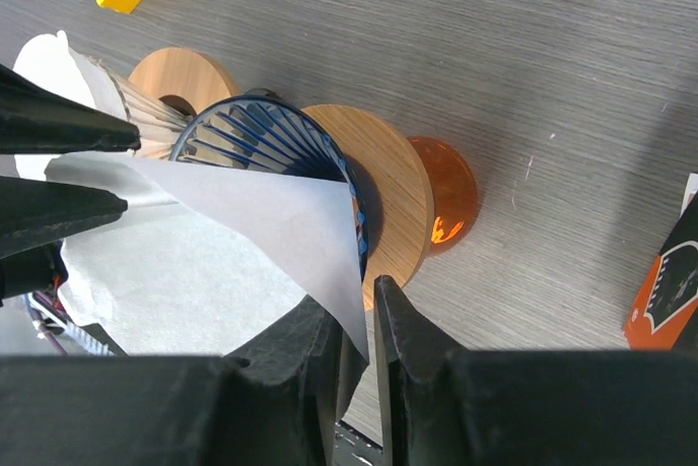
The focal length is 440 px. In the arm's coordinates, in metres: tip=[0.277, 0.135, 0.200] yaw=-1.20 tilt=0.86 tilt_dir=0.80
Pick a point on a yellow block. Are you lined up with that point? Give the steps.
Yellow block: pixel (122, 1)
Spot straight below the gripper: (406, 257)
Error right in the image ≈ -0.338 m
Error up in the image ≈ 0.205 m
Image right, in the arm's axes = (cos(yaw), sin(yaw)) = (cos(-1.20), sin(-1.20)) = (0.362, -0.932)
Image up, in the arm's axes = (-sin(yaw), cos(yaw)) = (0.932, 0.362)
Move = error right * image right + error up * image up = -0.338 * (0.362, -0.932) + 0.205 * (0.932, 0.362) = (0.069, 0.389) m
Goal = tip + move = (0.277, 0.135) + (0.069, 0.389) = (0.346, 0.524) m
Length of the move = sqrt(0.069^2 + 0.389^2) = 0.395 m
Lined up (within 0.02 m)? 0.395 >= 0.02, so no
